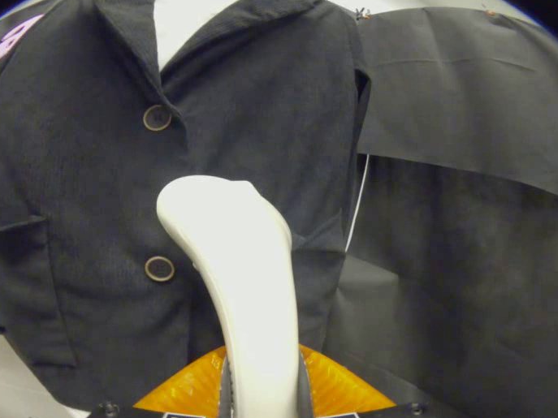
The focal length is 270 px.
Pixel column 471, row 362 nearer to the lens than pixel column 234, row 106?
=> No
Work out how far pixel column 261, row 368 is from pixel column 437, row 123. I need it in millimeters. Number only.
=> 697
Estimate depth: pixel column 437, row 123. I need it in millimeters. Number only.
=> 552
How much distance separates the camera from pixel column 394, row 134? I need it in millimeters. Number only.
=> 669
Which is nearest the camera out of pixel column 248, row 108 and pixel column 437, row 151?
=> pixel column 248, row 108
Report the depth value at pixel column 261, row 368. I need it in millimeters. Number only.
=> 92
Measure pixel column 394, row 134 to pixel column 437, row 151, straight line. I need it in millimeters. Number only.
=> 150
